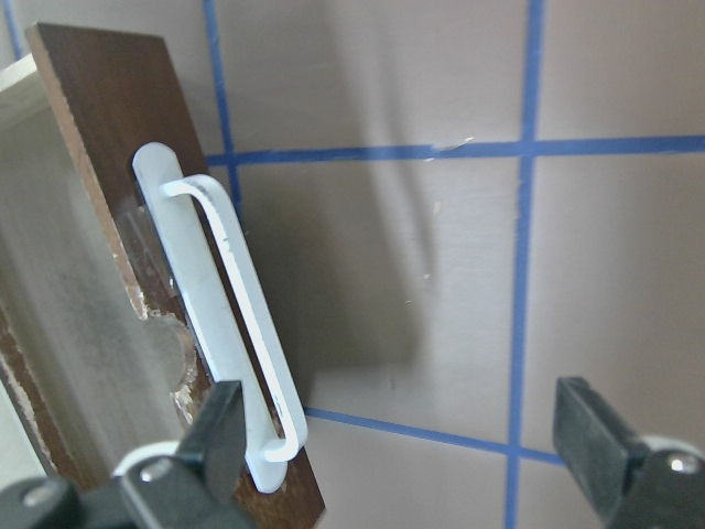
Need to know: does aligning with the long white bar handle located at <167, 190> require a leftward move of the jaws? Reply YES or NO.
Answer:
YES
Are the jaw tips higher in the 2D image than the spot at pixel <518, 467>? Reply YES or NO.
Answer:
YES
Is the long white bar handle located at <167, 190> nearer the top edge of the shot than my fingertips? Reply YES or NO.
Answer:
YES
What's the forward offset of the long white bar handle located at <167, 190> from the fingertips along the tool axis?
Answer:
10.6 cm
